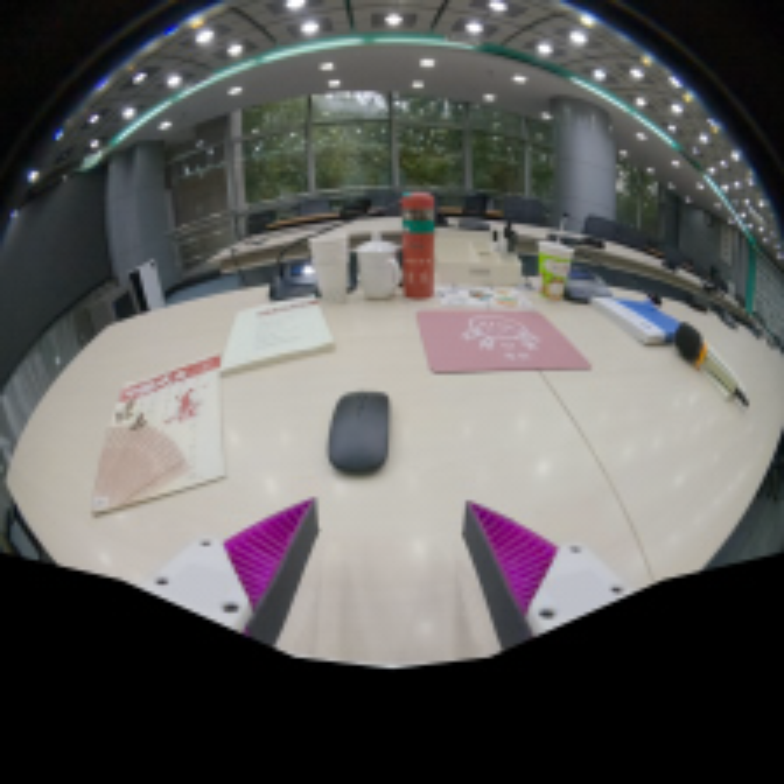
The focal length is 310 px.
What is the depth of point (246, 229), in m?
3.998
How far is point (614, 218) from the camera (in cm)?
285.0
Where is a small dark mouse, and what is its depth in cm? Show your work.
Position in the image: (362, 421)
Opposite edges: (330, 432), (386, 432)
Size in pixels = 386 − 330 = 56 px
True size ≈ 5.3 cm
Depth = focal length × true size ÷ size in pixels = 310 × 5.3 ÷ 56 = 29.3 cm
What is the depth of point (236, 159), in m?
3.393
